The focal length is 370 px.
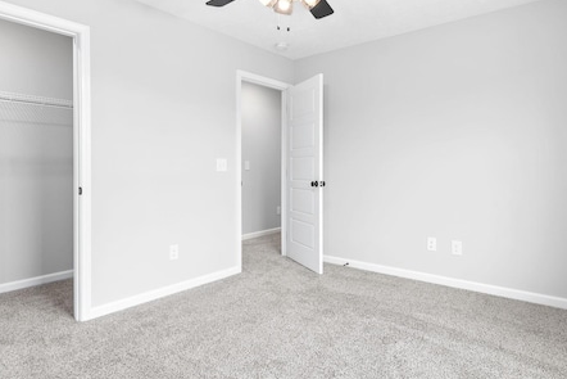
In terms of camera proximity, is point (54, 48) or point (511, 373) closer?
point (511, 373)

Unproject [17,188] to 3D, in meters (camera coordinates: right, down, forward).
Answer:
(-2.43, -0.02, 3.34)

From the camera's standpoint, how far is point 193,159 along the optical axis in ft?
11.0

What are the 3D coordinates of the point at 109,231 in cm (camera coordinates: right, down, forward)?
(-132, 31, 280)

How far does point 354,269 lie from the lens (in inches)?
157

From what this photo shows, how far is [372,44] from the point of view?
3.77 m

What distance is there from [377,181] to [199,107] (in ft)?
6.38

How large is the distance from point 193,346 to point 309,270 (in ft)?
5.94

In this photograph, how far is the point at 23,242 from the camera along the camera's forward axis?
134 inches

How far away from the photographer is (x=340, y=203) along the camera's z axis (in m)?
4.13

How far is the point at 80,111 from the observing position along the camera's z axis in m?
2.59

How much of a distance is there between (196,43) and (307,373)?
281 centimetres

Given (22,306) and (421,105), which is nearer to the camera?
(22,306)

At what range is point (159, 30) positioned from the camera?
118 inches

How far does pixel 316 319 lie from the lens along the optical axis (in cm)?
269

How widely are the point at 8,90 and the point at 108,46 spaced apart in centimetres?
124

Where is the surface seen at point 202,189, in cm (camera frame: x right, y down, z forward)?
(-76, -1, 344)

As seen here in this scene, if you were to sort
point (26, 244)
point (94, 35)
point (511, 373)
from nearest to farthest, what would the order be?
point (511, 373), point (94, 35), point (26, 244)

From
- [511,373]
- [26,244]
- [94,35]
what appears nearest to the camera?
[511,373]

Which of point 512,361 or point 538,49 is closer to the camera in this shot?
point 512,361

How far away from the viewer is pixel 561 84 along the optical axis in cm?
278

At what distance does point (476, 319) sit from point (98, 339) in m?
2.58

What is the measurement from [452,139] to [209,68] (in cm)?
235
